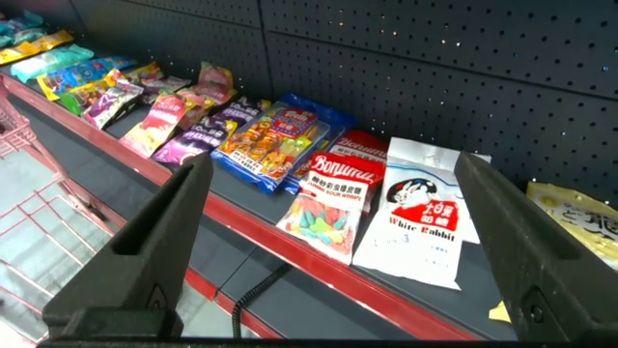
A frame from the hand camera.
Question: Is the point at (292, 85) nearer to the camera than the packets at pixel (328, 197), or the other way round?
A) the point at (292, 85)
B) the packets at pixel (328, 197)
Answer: B)

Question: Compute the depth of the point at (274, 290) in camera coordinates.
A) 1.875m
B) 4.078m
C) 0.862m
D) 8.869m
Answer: C)

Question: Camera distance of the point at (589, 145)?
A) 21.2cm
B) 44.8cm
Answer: B)

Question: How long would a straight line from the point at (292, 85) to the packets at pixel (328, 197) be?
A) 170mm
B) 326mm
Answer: B)

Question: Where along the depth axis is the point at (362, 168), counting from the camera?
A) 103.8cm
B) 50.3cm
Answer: B)

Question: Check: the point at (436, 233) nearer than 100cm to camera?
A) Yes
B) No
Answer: A)

